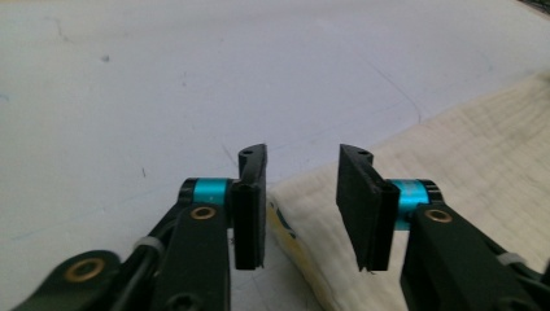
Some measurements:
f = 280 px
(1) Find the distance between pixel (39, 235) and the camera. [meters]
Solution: About 0.115 m from the camera.
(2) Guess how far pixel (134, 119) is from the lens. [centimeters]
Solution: Close to 16.1 cm.
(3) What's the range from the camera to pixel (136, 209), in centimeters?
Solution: Depth: 12.8 cm.
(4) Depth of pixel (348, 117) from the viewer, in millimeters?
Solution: Roughly 188 mm from the viewpoint.
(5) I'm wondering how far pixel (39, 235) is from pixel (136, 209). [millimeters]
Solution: approx 37 mm
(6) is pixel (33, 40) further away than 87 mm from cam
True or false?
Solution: true
